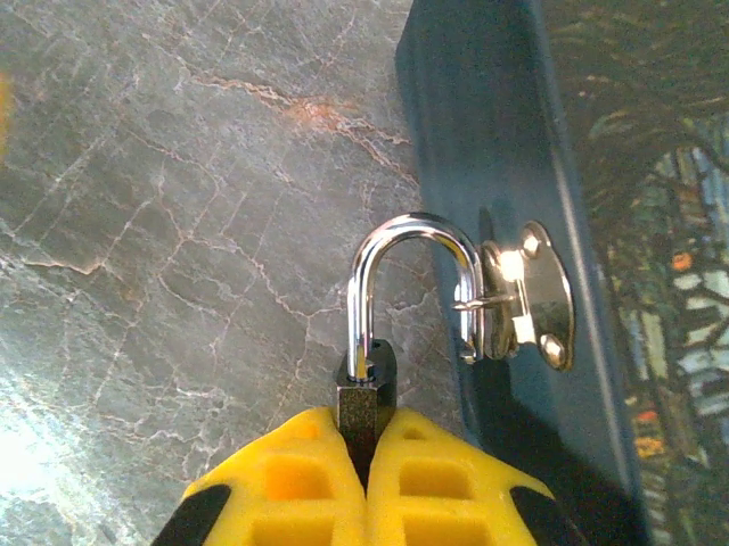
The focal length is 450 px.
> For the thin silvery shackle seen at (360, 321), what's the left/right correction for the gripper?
Left 0.2 cm
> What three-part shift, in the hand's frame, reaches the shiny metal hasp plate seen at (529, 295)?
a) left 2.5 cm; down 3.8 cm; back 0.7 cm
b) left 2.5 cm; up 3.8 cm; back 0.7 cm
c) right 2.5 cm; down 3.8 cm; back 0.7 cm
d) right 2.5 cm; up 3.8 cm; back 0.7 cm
d
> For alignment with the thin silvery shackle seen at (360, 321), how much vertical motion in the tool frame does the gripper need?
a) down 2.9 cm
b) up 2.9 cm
b
